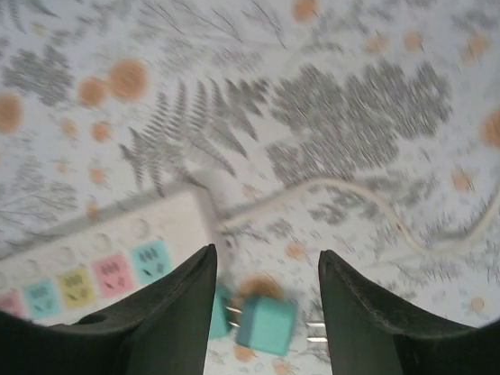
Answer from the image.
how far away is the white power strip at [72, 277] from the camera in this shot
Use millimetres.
327 mm
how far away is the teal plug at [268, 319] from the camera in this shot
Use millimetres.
292 mm
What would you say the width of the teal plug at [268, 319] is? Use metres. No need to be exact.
0.04 m
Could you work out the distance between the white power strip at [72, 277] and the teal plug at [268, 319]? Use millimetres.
187 mm
